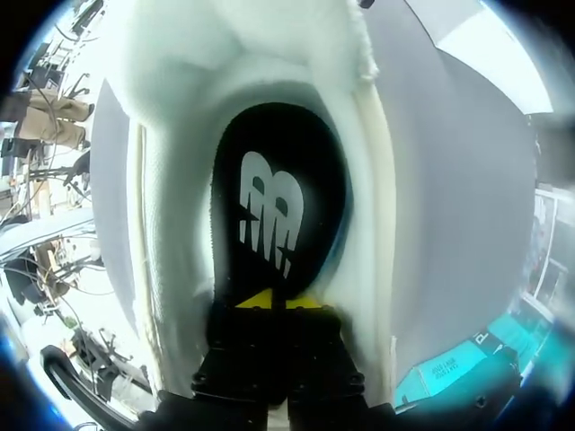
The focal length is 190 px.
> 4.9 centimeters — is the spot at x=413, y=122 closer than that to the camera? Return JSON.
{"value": false}
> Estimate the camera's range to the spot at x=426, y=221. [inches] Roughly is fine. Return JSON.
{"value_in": 5}
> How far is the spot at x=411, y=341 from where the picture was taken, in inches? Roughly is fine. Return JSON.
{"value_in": 5}
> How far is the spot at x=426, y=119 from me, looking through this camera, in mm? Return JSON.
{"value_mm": 101}
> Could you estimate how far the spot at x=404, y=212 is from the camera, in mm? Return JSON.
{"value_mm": 116}
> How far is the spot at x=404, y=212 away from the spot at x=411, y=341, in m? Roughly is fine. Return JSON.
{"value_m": 0.15}
